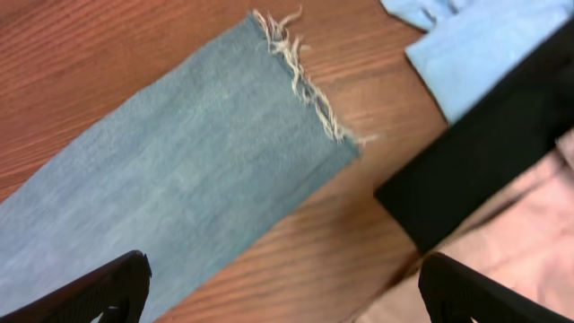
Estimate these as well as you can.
[request] If the robot turned its wrist camera as little as possible so that the small sky-blue cloth at (489, 45) ended up dead centre, would it turn right or left?
[reply] right
[request] Moving the black cloth at (484, 170) the greatest distance sideways to touch a side border, which border, left or right, would it touch?
[reply] left
